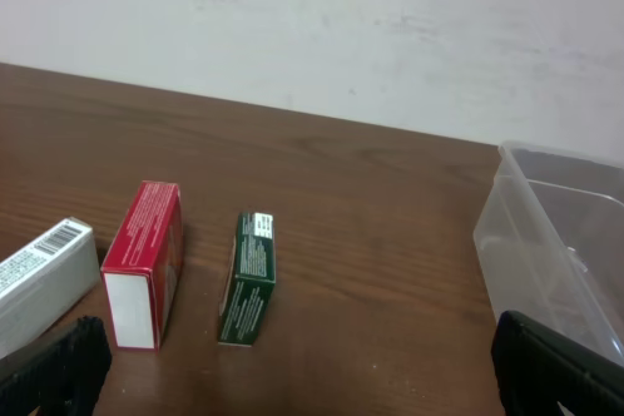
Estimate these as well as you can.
* **the red box at (142, 267) side-to-side offset (m):** left by 0.081
* **the container at (582, 232) side relative to gripper (left/right):** right
* **camera range to the container at (582, 232) (m):** 0.389
